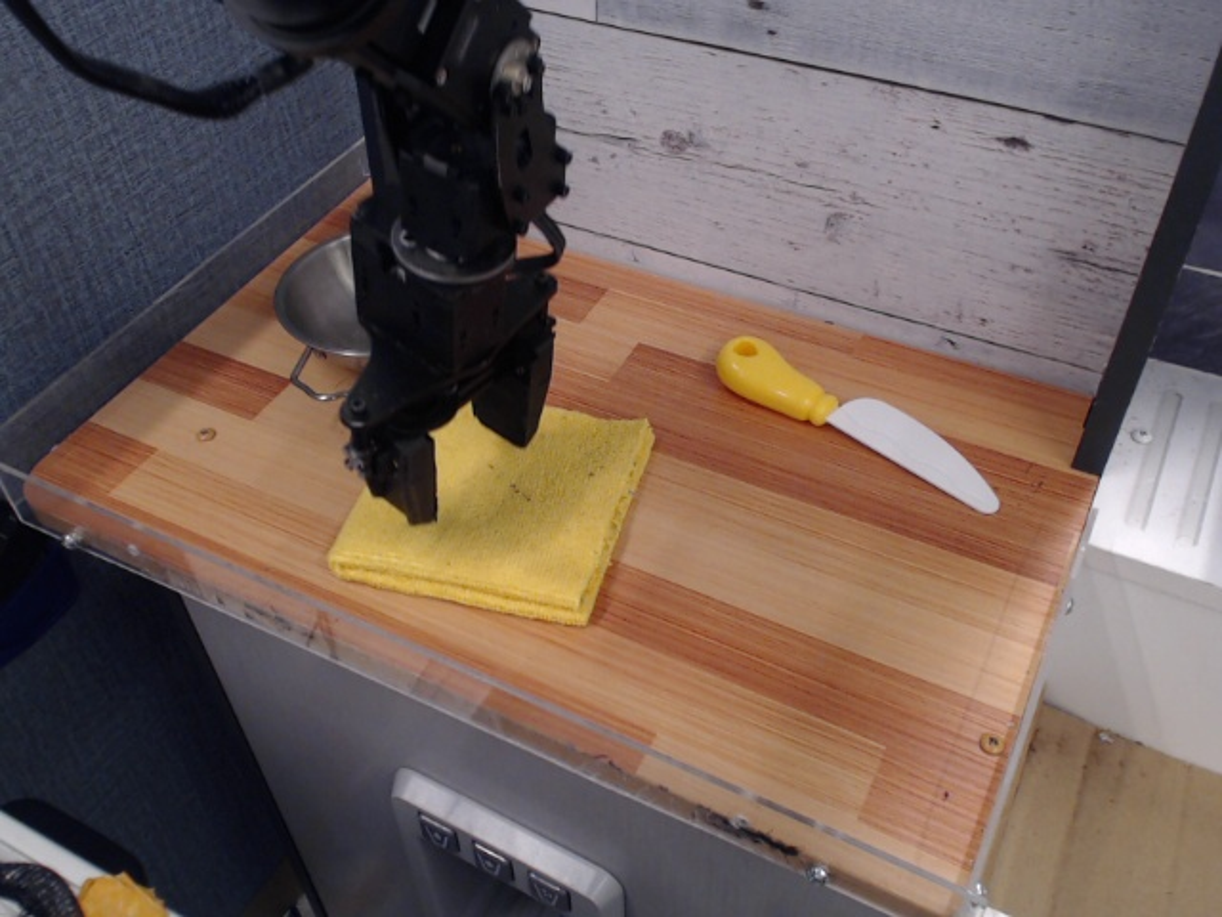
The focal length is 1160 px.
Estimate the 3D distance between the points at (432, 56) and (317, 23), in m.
0.045
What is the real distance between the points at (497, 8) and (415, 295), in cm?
10.6
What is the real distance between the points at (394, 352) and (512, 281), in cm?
5.7
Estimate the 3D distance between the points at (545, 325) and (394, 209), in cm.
8.3
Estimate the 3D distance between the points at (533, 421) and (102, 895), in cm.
24.3
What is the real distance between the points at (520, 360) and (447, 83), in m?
0.149
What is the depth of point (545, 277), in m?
0.432
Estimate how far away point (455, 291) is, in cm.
36.7
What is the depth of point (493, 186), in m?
0.349
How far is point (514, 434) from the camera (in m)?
0.463
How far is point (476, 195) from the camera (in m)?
0.342
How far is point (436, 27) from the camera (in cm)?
28.8
